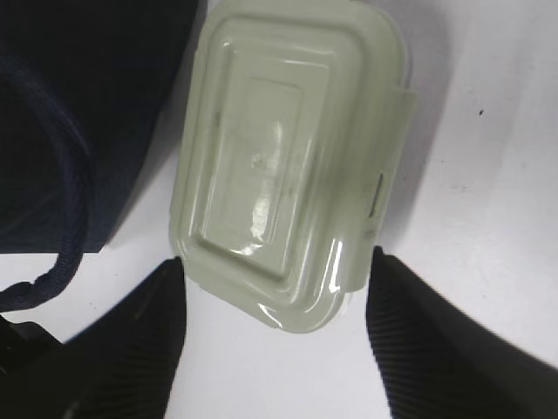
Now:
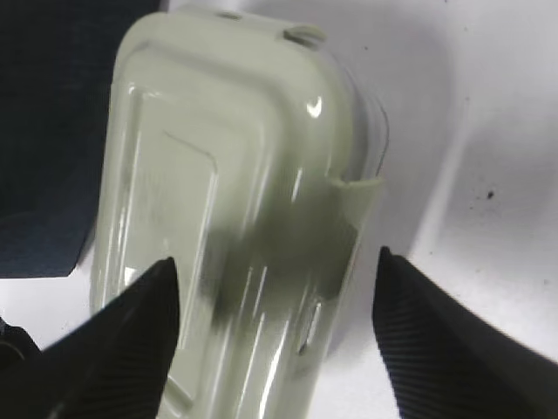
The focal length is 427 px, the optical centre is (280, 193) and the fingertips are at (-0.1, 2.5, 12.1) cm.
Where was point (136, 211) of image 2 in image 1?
[226, 140]
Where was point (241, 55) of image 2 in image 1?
[320, 9]
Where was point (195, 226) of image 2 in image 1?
[284, 141]
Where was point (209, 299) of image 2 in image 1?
[296, 194]
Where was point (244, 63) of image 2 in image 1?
[323, 14]
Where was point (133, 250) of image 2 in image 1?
[224, 171]
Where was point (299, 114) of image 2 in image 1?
[369, 44]
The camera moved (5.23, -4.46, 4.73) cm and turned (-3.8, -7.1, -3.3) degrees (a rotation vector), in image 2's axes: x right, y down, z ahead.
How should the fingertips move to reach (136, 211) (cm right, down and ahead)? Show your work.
Match in image 1: (226, 140)
Lens distortion: small
With the camera's turn undone = (226, 140) rotated by (3.8, 7.1, 3.3) degrees = (283, 110)
Shift in x = 283 − 136 = 147 px
Pixels from centre = 283 − 280 = 3 px
Depth = (focal length × move right − pixels from centre × move ahead) ÷ shift = (427 × 5.23 − 3 × 4.73) ÷ 147 = (2233.21 − 14.19) ÷ 147 = 2219.02 ÷ 147 = 15.1 cm
Right of the camera = (x − centre x) × depth ÷ focal length = (136 − 280) × 15.1 ÷ 427 = -5.1 cm
Down from the camera = (y − centre y) × depth ÷ focal length = (211 − 193) × 15.1 ÷ 427 = 0.6 cm
From the fingertips = (right, down, depth) − fingertips = (-5.1, 0.6, 15.1) − (-0.1, 2.5, 12.1) = (-5.0, -1.9, 3.0) cm
Between the fingers? no
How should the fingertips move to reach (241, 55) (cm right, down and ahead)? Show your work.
Match in image 1: (320, 9)
Lens distortion: small
With the camera's turn undone = (320, 9) rotated by (3.8, 7.1, 3.3) degrees = (389, -26)
Shift in x = 389 − 241 = 148 px
Pixels from centre = 389 − 280 = 109 px
Depth = (focal length × move right − pixels from centre × move ahead) ÷ shift = (427 × 5.23 − 109 × 4.73) ÷ 148 = (2233.21 − 515.57) ÷ 148 = 1717.64 ÷ 148 = 11.6 cm
Right of the camera = (x − centre x) × depth ÷ focal length = (241 − 280) × 11.6 ÷ 427 = -1.1 cm
Down from the camera = (y − centre y) × depth ÷ focal length = (55 − 193) × 11.6 ÷ 427 = -3.7 cm
From the fingertips = (right, down, depth) − fingertips = (-1.1, -3.7, 11.6) − (-0.1, 2.5, 12.1) = (-1.0, -6.2, -0.5) cm
Between the fingers? no
